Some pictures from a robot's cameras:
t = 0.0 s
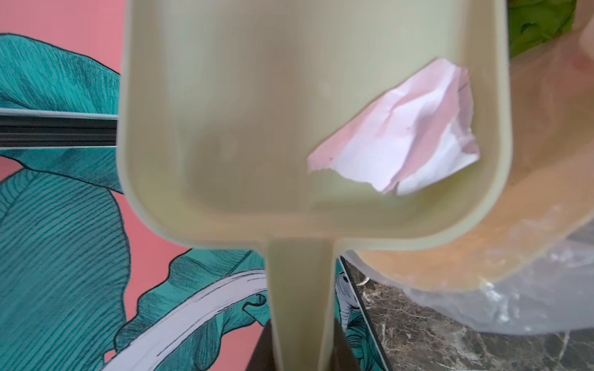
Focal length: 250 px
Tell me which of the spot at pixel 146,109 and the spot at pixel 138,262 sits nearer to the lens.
the spot at pixel 146,109

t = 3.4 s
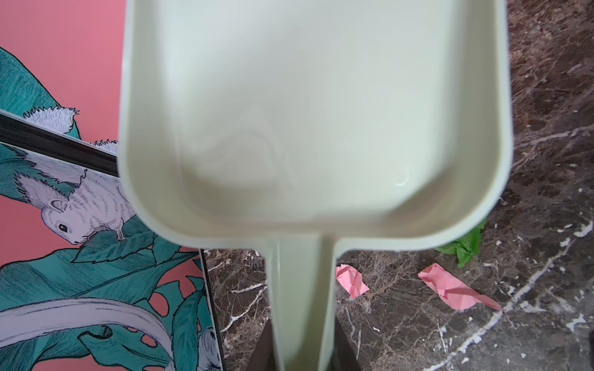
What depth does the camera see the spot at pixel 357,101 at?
roughly 8.6 cm

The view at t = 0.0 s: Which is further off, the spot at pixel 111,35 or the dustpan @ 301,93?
the spot at pixel 111,35

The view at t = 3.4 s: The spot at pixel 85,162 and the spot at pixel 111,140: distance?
roughly 6.2 cm

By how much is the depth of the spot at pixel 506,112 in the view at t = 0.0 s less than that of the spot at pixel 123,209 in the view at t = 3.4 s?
46.4 cm

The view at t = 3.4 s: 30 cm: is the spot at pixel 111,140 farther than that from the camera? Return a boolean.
true

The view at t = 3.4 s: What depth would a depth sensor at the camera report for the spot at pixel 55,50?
roughly 39.2 cm

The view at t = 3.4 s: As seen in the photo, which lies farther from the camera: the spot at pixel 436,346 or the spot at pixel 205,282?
the spot at pixel 205,282

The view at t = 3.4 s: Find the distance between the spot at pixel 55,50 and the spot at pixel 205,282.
roughly 48.4 cm

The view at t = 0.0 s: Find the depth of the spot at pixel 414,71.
roughly 9.6 cm

